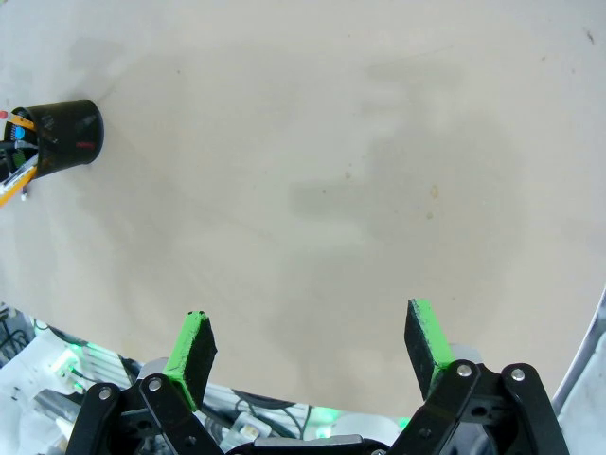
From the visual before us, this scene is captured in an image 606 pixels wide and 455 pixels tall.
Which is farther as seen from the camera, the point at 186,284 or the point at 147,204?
the point at 186,284

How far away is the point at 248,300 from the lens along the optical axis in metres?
0.367

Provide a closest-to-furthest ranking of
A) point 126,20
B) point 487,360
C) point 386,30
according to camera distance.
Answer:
1. point 386,30
2. point 126,20
3. point 487,360

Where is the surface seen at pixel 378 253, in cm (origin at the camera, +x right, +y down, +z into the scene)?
(7.0, 1.8, 31.8)

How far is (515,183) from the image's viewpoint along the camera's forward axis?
266 mm

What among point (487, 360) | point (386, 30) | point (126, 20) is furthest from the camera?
point (487, 360)

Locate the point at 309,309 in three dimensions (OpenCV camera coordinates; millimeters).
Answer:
(6, 79, 355)

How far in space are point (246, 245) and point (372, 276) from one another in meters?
0.129

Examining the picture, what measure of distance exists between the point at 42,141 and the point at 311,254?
29.2 centimetres

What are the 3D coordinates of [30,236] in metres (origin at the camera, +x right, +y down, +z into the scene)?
(-0.441, 0.004, 0.429)

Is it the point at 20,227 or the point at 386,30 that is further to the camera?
the point at 20,227

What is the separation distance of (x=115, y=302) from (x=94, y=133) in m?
0.232

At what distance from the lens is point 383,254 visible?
12.47 inches

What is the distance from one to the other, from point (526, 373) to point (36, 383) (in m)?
0.935

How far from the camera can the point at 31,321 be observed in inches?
29.32

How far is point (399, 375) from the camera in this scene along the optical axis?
363mm

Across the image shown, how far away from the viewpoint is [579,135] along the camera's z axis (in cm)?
23.4

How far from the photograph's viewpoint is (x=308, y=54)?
10.56 inches

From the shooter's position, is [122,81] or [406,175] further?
[122,81]

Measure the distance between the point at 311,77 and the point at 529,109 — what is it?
0.646 feet

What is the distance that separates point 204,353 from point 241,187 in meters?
0.223

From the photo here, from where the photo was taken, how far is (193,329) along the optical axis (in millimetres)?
119

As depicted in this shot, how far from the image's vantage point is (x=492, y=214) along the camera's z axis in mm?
281
